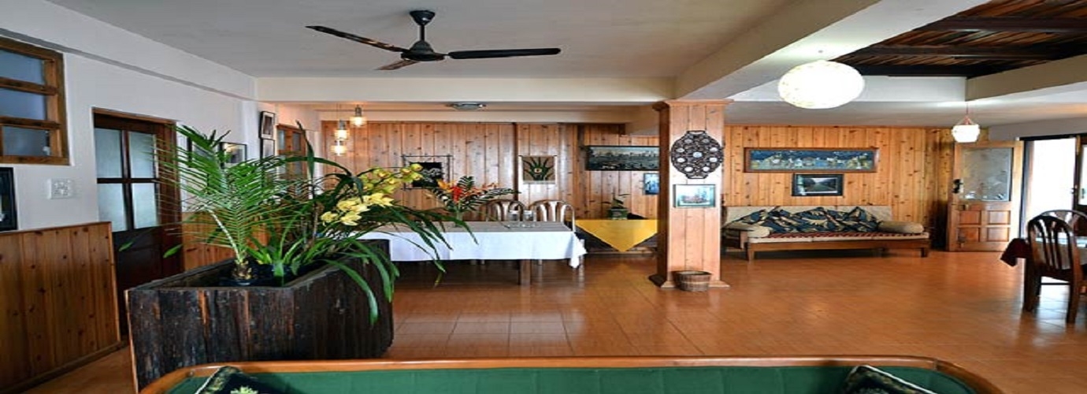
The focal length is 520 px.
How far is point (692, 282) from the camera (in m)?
5.307
